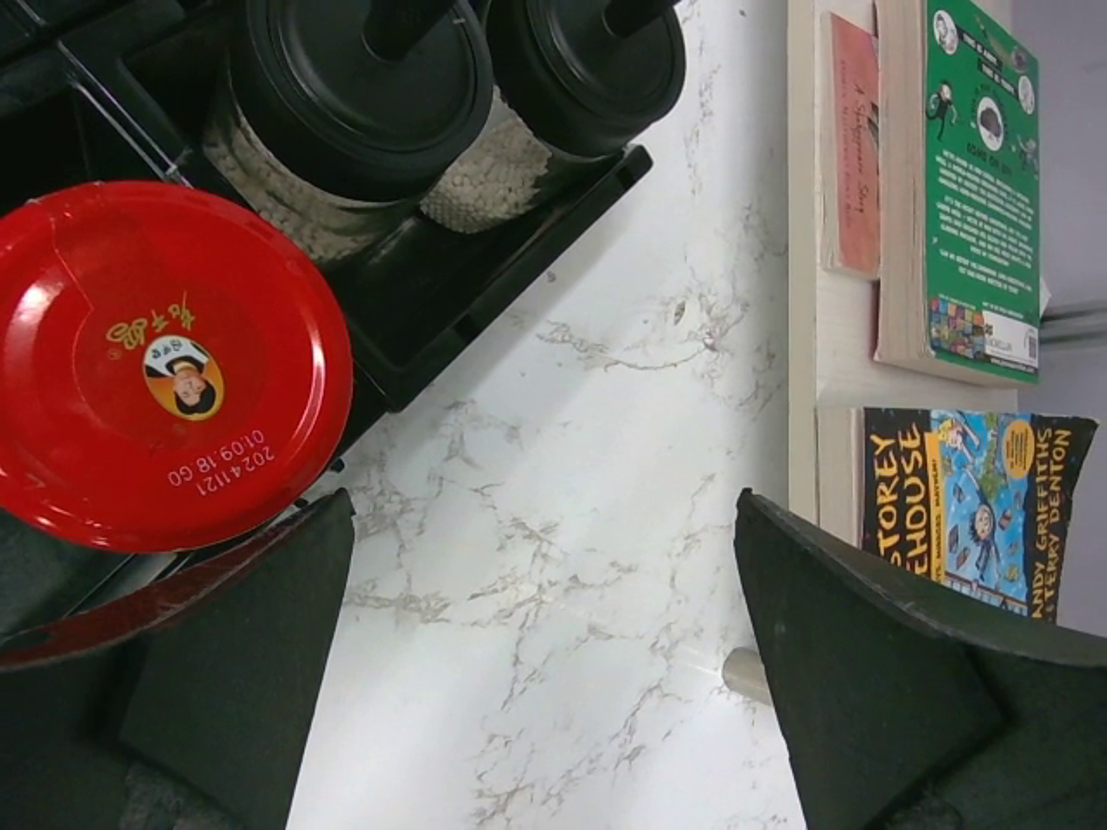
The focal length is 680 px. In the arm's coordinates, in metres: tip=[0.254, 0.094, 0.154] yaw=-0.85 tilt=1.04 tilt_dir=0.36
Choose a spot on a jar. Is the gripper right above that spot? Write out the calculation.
Jar: at (343, 113)
Spot straight below the gripper: (359, 493)
Error right in the picture: about -0.039 m
Error up in the picture: about 0.092 m
Picture right, in the arm's axes = (cos(yaw), sin(yaw)) = (cos(-0.85), sin(-0.85)) = (0.660, -0.751)
Picture up, in the arm's axes = (-sin(yaw), cos(yaw)) = (0.751, 0.660)
Move = error right * picture right + error up * picture up = -0.039 * (0.660, -0.751) + 0.092 * (0.751, 0.660) = (0.043, 0.090) m
Target = tip + move = (0.254, 0.094) + (0.043, 0.090) = (0.297, 0.184) m
Distance to move = sqrt(0.043^2 + 0.090^2) = 0.100 m
Lined up (within 0.02 m)? 0.100 >= 0.02, so no
